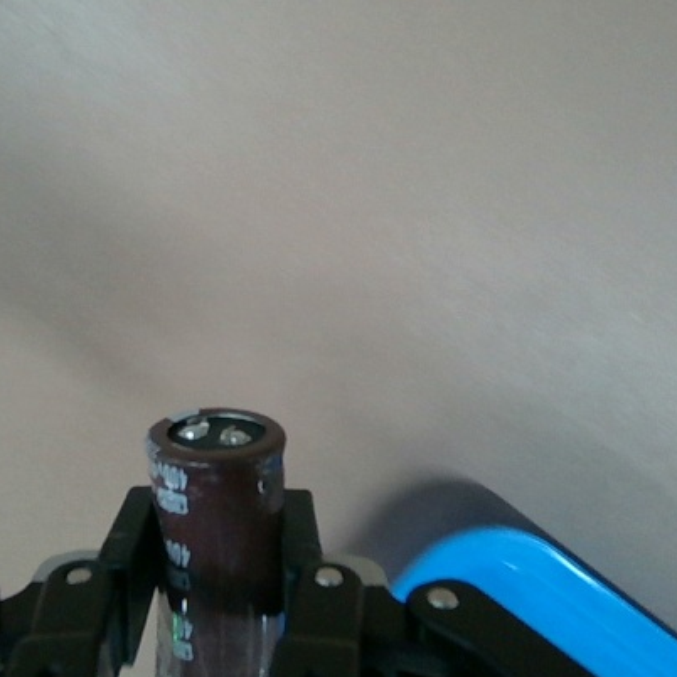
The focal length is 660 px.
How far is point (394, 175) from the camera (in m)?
0.260
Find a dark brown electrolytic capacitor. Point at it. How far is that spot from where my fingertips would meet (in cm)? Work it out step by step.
Where the fingertips would meet: pixel (218, 548), depth ≈ 16.4 cm
Dark brown electrolytic capacitor: pixel (218, 489), depth ≈ 12.8 cm
Forward = object depth - fingertip depth = 12.8 - 16.4 = -3.6 cm
Right of the fingertips ≈ 0.2 cm
Down from the fingertips ≈ -2.5 cm
Distance = √(forward² + right² + down²) = √((-3.6)² + 0.2² + (-2.5)²) = 4.4 cm
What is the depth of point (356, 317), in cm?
27.1
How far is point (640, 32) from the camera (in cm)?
24.5
